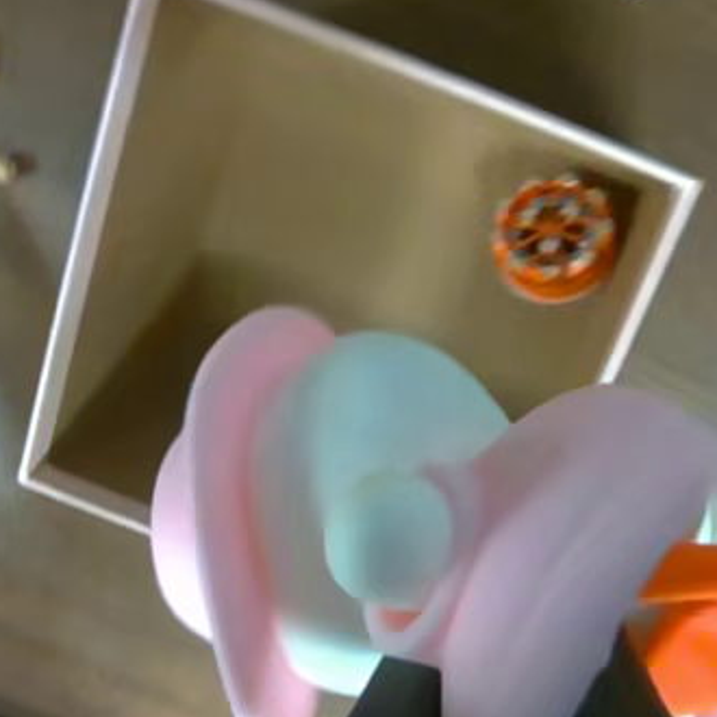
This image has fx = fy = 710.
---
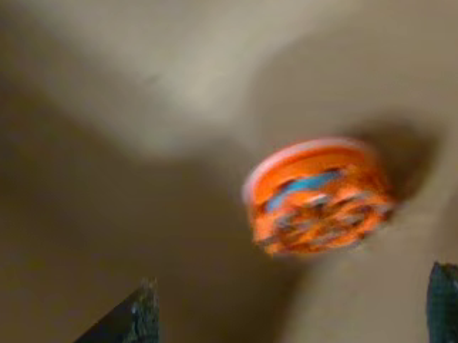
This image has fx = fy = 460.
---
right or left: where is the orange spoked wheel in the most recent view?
right
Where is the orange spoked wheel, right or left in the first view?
right
